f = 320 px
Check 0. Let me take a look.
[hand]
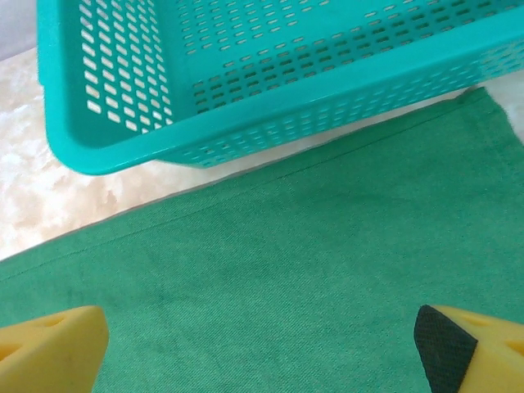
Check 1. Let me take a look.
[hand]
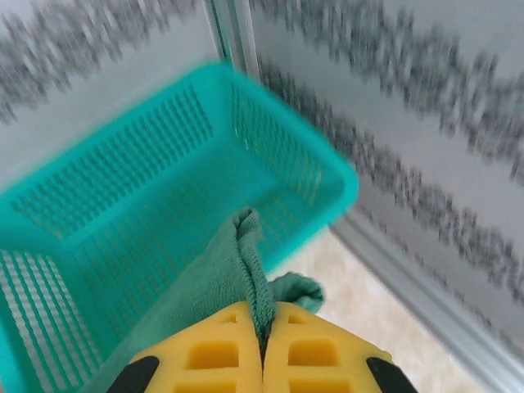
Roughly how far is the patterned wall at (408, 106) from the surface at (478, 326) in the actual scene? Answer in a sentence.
I'd say 27.6cm.
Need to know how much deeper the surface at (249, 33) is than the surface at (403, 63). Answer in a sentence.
My estimate is 14.6cm.
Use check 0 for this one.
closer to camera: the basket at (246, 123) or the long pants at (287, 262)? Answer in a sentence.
The closer one is the basket.
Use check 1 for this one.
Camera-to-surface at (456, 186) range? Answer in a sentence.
The depth is 28.0cm.
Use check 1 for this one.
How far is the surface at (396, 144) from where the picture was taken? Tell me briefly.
31.0cm or so.
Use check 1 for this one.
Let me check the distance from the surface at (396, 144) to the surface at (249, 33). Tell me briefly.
Looks like 22.3cm.
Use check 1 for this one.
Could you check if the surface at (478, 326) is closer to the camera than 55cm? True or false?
True
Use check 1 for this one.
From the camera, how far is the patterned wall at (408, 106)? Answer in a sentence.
It's 26.5cm away.
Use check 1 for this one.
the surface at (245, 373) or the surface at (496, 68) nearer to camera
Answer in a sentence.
I'd say the surface at (245, 373).
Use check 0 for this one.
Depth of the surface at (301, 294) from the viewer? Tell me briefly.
Approximately 21.5cm.
